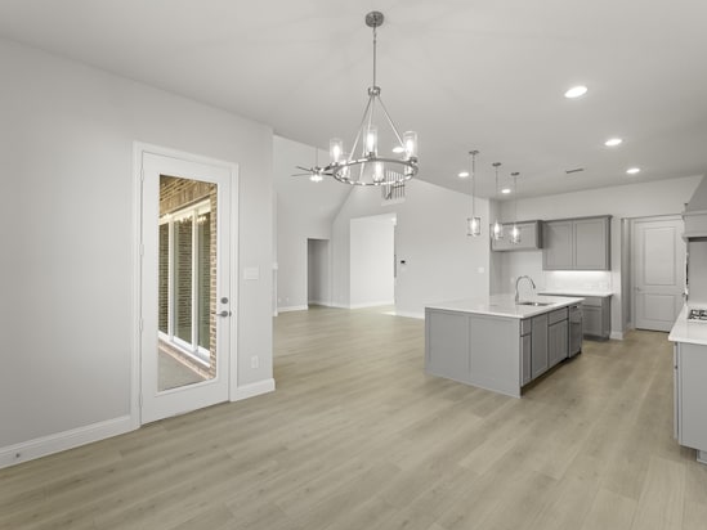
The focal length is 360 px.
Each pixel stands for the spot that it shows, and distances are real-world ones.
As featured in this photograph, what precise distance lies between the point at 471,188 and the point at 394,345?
326 cm

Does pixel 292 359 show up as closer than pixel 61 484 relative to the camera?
No

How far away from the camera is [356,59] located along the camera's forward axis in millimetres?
2605

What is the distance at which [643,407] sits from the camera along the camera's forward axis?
354 cm

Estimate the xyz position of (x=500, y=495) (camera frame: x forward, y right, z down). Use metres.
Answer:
(2.20, 0.88, 1.39)

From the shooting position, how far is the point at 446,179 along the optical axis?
6.18 metres

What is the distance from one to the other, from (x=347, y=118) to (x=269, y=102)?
2.56 ft

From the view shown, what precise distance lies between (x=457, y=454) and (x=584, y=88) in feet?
10.3

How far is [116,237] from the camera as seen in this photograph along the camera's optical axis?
2883 mm

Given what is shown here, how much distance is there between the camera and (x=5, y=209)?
2421 mm

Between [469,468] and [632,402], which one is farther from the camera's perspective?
[632,402]

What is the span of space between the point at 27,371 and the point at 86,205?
1.24 m

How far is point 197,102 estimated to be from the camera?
3.35m

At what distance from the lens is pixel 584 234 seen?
22.3 ft

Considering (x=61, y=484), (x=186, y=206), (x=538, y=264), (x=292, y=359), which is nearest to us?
(x=61, y=484)

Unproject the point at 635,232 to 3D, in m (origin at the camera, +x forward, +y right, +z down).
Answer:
(7.15, 5.55, -0.65)

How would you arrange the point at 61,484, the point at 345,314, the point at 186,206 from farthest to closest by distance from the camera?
the point at 345,314 > the point at 186,206 > the point at 61,484

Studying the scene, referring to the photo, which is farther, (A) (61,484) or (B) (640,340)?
(B) (640,340)

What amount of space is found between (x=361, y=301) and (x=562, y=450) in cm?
888

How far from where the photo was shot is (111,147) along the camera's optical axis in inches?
113

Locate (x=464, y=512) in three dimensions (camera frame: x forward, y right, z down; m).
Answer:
(2.05, 0.62, 1.39)

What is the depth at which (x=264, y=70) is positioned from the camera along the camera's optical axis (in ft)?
9.10

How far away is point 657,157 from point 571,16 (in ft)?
13.1
